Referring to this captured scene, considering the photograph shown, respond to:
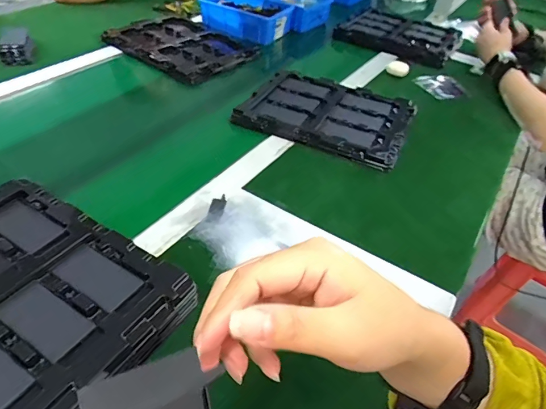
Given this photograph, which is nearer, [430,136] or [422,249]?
[422,249]

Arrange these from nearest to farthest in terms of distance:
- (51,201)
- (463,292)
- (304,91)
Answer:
(51,201)
(304,91)
(463,292)

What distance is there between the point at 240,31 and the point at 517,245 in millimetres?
827

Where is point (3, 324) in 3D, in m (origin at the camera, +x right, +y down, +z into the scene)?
(-0.236, 0.105, 0.360)

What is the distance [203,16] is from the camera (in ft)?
3.231

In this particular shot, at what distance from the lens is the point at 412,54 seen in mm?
917

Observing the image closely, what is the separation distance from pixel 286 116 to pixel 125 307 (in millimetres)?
429

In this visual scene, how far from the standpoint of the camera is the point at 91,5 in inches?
40.15

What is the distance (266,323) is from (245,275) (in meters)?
0.027

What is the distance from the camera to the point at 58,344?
0.351m

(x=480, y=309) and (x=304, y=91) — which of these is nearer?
(x=304, y=91)

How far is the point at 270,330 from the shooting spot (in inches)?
6.92

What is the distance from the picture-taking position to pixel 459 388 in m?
0.253

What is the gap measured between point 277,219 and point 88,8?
2.716 ft

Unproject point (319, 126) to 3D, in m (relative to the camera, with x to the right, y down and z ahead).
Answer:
(0.076, -0.128, 0.680)

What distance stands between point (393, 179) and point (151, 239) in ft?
1.152

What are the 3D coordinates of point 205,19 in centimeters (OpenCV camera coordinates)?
(-16.0, -43.9, 98.2)

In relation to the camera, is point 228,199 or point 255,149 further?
point 255,149

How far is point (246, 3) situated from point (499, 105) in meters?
0.620

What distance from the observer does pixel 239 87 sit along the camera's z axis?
759 mm

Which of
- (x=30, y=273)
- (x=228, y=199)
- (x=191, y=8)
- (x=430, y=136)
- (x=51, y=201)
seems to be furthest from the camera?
(x=191, y=8)

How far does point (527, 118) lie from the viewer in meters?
0.766

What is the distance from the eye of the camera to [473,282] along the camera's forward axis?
1.403 metres
